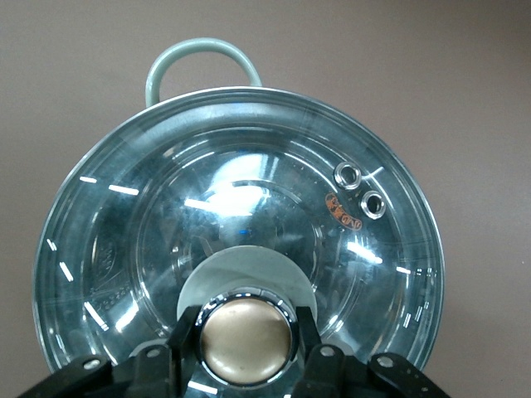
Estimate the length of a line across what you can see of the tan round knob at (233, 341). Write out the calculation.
Physical span ≈ 3.8 cm
Endpoints: (201, 341), (290, 341)
Span in pixels = 290 - 201 = 89 px
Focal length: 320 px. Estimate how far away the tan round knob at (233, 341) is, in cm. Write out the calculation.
Depth = focal length * physical span / span in pixels = 320 * 3.8 / 89 = 13.7 cm
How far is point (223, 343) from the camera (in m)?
0.136
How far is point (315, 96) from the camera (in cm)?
32.4
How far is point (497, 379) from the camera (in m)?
0.380
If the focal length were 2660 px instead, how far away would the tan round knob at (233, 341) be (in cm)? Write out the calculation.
Depth = focal length * physical span / span in pixels = 2660 * 3.8 / 89 = 113.6 cm
